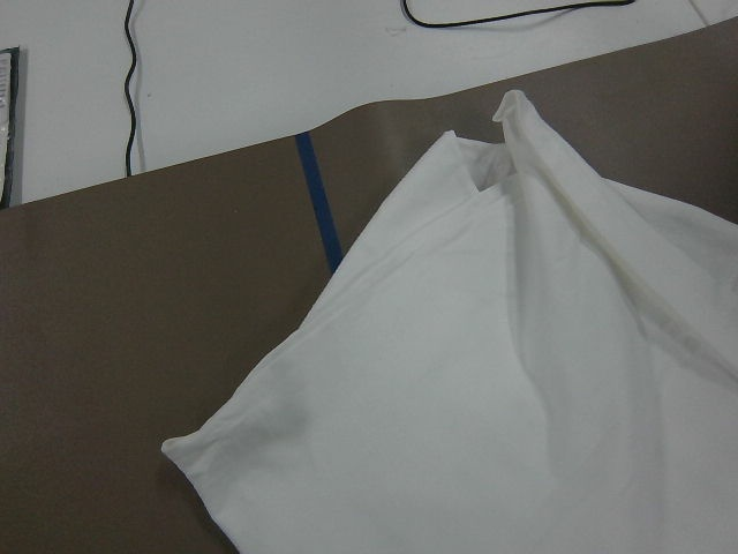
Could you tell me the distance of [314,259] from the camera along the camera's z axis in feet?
1.106

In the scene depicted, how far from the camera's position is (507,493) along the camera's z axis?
278 mm

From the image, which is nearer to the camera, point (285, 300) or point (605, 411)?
point (605, 411)

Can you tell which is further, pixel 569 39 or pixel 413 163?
pixel 569 39

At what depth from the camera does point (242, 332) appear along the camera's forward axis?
0.323 metres

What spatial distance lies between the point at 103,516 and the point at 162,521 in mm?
33

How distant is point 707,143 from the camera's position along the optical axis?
34.9cm

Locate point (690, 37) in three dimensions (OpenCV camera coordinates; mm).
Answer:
(229, -173, 380)

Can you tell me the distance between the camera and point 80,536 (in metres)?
0.285

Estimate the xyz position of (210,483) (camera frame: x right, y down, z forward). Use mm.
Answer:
(-85, 108, 287)

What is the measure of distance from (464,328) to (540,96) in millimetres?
178

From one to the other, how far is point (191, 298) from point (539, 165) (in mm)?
232

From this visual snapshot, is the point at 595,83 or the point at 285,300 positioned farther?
the point at 595,83

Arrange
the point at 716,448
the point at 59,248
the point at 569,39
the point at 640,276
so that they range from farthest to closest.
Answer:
the point at 569,39, the point at 59,248, the point at 640,276, the point at 716,448

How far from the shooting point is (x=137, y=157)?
0.497 m

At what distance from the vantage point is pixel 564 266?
324 mm

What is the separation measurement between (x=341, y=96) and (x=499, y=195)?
0.755 feet

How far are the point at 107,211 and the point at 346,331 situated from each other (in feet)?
0.601

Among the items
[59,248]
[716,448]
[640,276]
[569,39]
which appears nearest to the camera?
[716,448]

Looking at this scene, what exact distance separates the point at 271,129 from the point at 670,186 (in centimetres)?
33.3

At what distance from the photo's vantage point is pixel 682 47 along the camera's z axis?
1.238ft

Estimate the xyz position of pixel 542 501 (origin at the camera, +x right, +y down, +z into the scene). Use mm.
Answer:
(89, 114, 276)

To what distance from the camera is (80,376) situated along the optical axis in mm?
318
